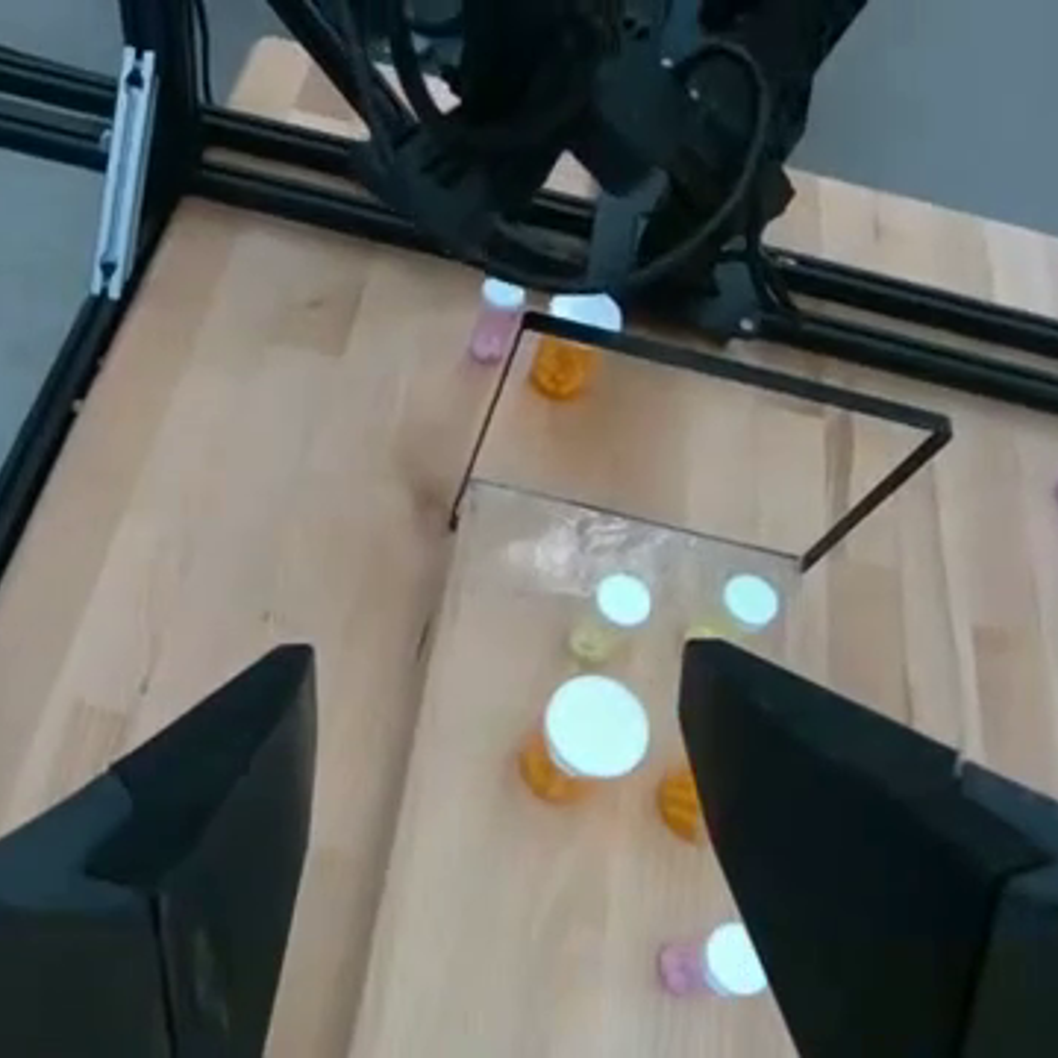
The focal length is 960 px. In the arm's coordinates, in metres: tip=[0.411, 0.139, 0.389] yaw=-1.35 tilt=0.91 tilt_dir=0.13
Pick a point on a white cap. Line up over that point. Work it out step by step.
White cap: at (595, 715)
Going straight down, the gripper lands at: (340, 1002)
Error right in the picture ≈ 0.100 m
Error up in the picture ≈ 0.104 m
Picture right, in the arm's axes = (cos(yaw), sin(yaw)) = (cos(-1.35), sin(-1.35)) = (0.219, -0.976)
Picture up, in the arm's axes = (-sin(yaw), cos(yaw)) = (0.976, 0.219)
Move = error right × picture right + error up × picture up = 0.100 × (0.219, -0.976) + 0.104 × (0.976, 0.219) = (0.123, -0.075) m
Target = tip + move = (0.411, 0.139) + (0.123, -0.075) = (0.534, 0.064) m
Distance to move = √(0.123² + (-0.075)²) = 0.144 m
Lined up to begin with (within 0.02 m)? 0.144 ≥ 0.02, so no
